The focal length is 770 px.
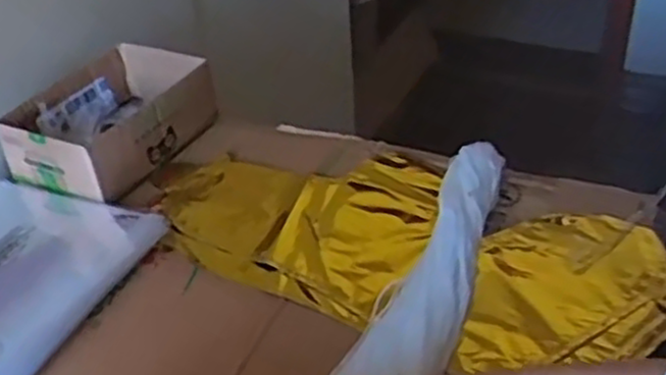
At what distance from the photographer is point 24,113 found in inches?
30.09

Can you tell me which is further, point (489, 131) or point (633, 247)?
point (489, 131)

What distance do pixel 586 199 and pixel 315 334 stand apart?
0.991 ft

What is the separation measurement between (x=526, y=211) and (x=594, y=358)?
172 mm

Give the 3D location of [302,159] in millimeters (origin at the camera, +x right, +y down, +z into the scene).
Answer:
(-32, -29, 806)

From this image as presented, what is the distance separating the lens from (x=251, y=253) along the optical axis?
662mm

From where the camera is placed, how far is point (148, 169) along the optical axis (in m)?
0.751

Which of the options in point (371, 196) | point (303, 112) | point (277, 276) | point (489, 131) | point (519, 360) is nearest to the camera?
point (519, 360)

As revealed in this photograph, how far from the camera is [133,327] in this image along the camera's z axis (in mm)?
602

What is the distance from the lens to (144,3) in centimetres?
105.6

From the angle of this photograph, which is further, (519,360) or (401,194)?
(401,194)

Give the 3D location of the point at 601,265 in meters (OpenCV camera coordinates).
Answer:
(0.220, 0.064, 0.649)

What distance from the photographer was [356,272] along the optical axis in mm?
637

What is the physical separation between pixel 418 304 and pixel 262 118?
78.5 centimetres

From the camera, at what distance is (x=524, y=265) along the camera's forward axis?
64.6cm

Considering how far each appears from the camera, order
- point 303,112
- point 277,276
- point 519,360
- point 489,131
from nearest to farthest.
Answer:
1. point 519,360
2. point 277,276
3. point 303,112
4. point 489,131

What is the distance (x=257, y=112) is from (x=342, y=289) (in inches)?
28.74

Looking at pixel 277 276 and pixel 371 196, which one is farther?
pixel 371 196

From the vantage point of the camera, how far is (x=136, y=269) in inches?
25.42

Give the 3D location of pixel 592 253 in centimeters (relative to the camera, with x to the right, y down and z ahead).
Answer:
(21.6, 5.5, 66.0)

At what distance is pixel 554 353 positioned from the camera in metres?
0.571

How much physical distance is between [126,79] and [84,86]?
0.055 m
